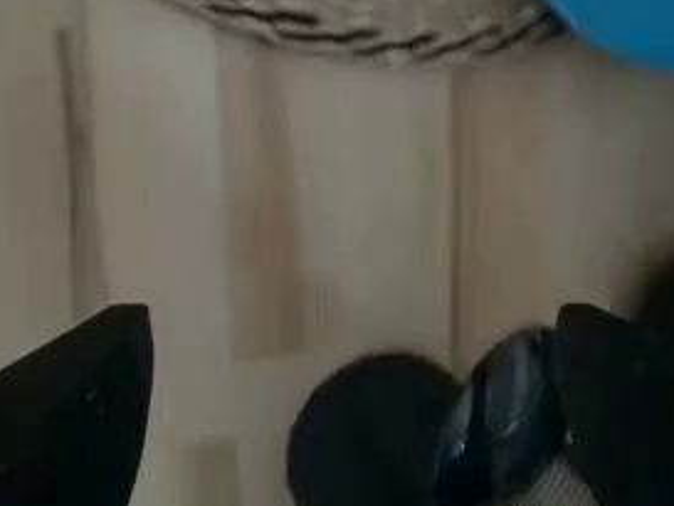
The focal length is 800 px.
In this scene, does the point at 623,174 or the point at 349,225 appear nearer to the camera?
the point at 349,225

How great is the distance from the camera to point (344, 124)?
301mm

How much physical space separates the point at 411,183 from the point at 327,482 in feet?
0.387

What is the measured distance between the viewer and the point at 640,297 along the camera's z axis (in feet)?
1.222

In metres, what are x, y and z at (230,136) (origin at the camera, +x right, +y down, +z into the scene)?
(-0.039, -0.042, 0.286)

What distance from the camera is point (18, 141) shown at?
259mm

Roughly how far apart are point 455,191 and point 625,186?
8.6 cm

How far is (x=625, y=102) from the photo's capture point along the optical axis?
0.348 meters

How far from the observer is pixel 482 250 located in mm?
335

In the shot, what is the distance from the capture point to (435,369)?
0.335m

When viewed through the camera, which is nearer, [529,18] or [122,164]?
[122,164]

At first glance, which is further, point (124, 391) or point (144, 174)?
point (144, 174)

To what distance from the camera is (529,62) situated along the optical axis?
326 millimetres

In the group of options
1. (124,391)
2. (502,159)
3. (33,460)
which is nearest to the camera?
(33,460)

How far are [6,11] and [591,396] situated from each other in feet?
0.737

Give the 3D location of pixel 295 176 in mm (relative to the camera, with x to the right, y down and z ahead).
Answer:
(-16, -29, 298)

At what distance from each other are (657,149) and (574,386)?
285mm

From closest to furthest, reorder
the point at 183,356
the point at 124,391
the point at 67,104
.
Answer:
the point at 124,391 < the point at 67,104 < the point at 183,356

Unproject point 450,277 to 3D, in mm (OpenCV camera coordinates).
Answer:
(46, 10, 332)

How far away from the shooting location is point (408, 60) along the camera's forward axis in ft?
0.986

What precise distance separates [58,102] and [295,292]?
0.111 metres

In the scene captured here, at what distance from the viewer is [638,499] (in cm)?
9.1

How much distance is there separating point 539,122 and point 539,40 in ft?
0.110
